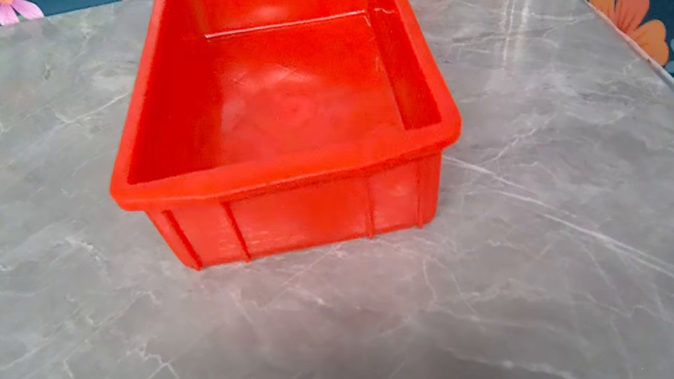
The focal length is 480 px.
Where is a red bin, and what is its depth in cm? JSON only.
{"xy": [291, 127], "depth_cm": 26.8}
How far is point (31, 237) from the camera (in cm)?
24.3
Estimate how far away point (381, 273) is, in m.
0.207
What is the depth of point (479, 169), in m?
0.239
